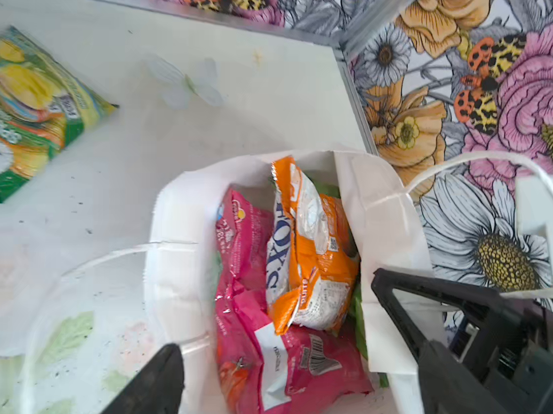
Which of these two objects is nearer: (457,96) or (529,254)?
(529,254)

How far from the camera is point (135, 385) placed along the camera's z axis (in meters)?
0.083

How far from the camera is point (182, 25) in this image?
517 mm

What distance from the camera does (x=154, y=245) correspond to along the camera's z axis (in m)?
0.277

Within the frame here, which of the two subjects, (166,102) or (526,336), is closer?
(526,336)

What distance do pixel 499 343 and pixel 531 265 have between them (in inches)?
17.81

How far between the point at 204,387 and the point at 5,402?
0.183 m

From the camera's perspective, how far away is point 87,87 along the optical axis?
40.4 cm

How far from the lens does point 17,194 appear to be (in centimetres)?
36.3

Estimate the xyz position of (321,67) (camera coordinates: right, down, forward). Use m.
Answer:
(0.092, -0.270, 0.657)

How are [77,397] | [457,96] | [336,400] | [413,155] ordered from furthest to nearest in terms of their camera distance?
[413,155]
[457,96]
[77,397]
[336,400]

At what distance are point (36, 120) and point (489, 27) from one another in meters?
0.654

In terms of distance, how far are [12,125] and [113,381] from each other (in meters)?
0.259

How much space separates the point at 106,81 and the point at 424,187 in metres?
0.579

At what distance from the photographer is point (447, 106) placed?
594mm

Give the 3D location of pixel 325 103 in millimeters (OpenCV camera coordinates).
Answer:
(98, -193, 634)

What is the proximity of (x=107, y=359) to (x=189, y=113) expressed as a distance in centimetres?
29.4

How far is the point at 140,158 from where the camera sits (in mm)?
432

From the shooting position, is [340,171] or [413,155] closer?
[340,171]

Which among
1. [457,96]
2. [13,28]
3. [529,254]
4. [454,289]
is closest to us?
[454,289]

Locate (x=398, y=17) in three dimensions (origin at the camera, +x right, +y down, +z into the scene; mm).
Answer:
(256, -372, 649)

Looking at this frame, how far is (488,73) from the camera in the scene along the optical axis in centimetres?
52.5

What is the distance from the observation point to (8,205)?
35.7 cm
